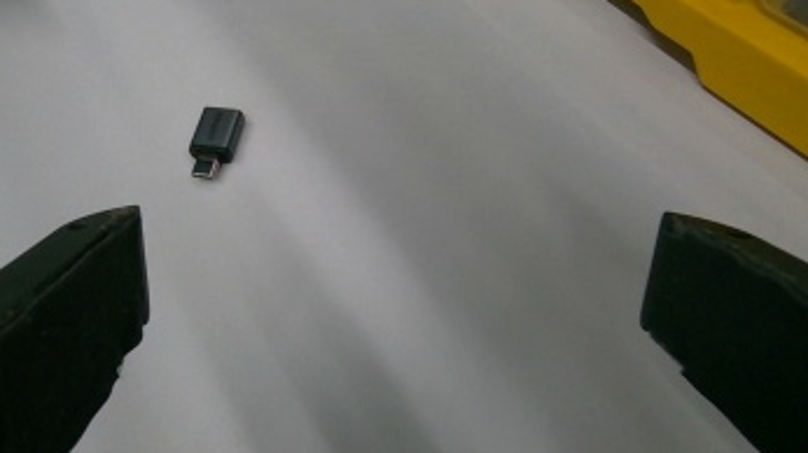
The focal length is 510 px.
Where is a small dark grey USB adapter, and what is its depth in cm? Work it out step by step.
Location: (220, 122)
Opposite edges: (203, 176), (226, 107)
Size in pixels = sqrt((226 - 203)^2 + (176 - 107)^2) = 73 px
Actual size: about 2.6 cm
Depth = focal length * actual size / size in pixels = 510 * 2.6 / 73 = 18.2 cm
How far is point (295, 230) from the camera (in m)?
0.162
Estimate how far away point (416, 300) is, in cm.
14.8
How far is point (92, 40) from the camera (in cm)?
21.2
